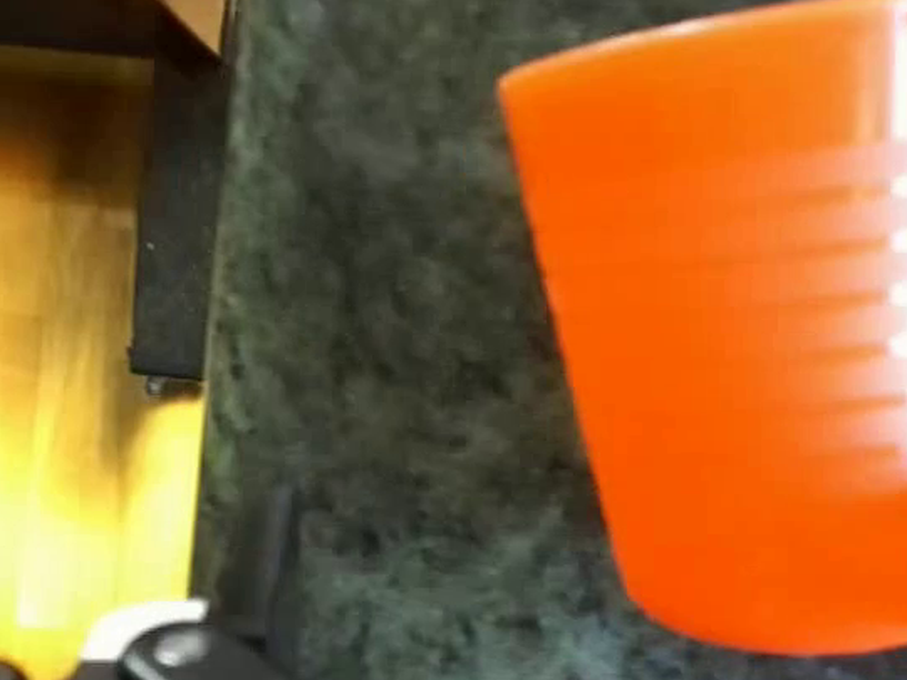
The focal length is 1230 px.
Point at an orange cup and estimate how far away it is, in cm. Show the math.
Pixel: (788, 334)
Edges: (773, 7), (890, 648)
Size in the image = √((890 - 773)² + (648 - 7)²) = 652 px
True size ≈ 8.5 cm
Depth = focal length · true size / size in the image = 1230 · 8.5 / 652 = 16.0 cm
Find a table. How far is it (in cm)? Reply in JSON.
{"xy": [386, 218], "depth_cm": 22.4}
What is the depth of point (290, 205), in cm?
22.6
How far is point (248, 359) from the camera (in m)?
0.229
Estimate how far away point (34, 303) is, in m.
1.212
